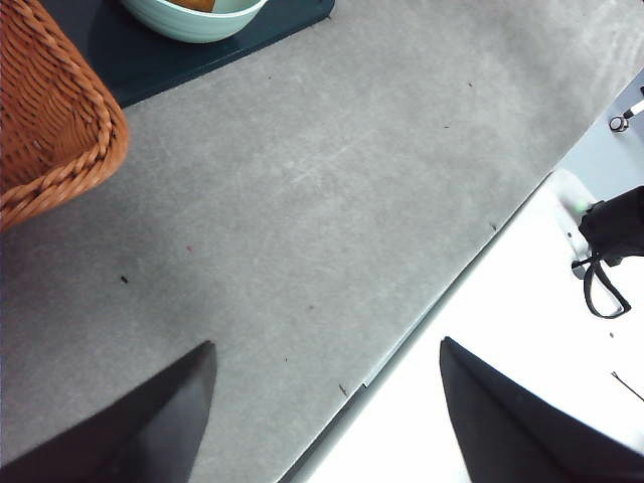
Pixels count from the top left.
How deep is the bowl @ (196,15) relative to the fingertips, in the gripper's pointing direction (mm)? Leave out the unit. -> 234
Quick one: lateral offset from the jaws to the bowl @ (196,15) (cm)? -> 8.9 to the left
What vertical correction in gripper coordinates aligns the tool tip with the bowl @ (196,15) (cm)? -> 10.5 up
